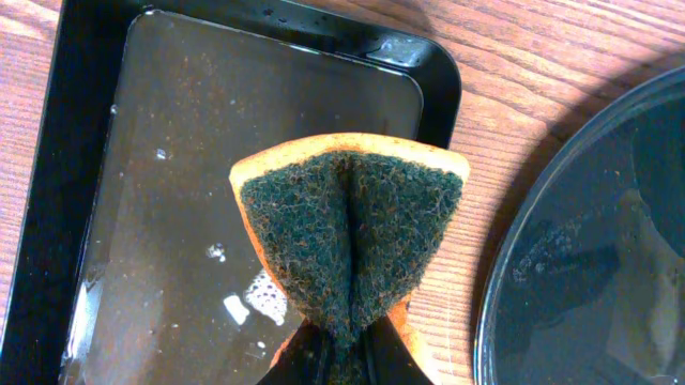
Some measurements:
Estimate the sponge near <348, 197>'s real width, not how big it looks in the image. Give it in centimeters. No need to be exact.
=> 4 centimeters
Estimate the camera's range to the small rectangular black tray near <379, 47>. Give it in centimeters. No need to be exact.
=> 18 centimeters
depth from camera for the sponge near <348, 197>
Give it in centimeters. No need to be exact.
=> 8 centimeters
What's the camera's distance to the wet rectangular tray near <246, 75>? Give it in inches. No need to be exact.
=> 8 inches
